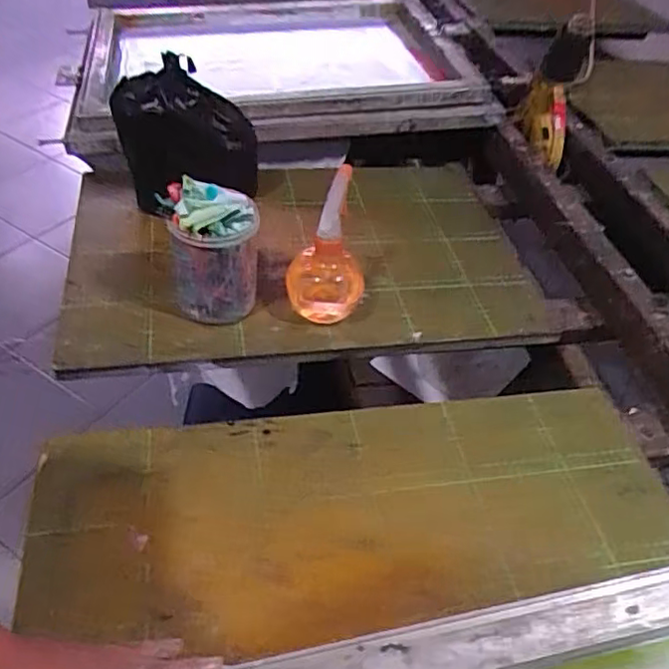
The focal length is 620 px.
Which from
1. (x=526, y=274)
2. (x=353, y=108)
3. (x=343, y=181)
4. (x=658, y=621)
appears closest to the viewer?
(x=658, y=621)

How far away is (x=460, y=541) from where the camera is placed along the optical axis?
55.5 cm

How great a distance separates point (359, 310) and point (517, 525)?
291mm

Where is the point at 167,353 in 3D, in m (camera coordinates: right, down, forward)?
(-0.181, 0.021, 0.675)

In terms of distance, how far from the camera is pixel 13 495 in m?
1.509

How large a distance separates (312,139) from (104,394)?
1067mm

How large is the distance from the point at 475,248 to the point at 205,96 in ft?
1.370

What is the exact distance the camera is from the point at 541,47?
1499 mm

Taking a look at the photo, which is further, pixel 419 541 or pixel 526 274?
pixel 526 274

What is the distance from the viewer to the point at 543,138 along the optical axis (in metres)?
1.015

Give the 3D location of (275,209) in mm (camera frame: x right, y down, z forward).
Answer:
(-83, -175, 869)

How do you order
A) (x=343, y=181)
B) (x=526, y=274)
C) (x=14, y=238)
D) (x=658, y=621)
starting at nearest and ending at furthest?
1. (x=658, y=621)
2. (x=343, y=181)
3. (x=526, y=274)
4. (x=14, y=238)

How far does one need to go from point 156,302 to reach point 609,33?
56.91 inches

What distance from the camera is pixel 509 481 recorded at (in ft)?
1.976

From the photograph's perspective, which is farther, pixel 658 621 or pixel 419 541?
pixel 419 541

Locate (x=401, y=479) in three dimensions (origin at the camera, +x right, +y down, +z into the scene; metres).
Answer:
(0.064, 0.138, 0.592)

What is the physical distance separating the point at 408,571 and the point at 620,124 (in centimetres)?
102.3

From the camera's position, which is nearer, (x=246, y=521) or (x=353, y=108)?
(x=246, y=521)

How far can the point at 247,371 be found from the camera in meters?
1.391

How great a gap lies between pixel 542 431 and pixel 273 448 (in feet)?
0.900

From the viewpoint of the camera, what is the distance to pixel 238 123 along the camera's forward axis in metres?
0.813

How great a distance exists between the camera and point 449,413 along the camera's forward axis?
63.7 centimetres

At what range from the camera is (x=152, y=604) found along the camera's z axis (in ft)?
1.587
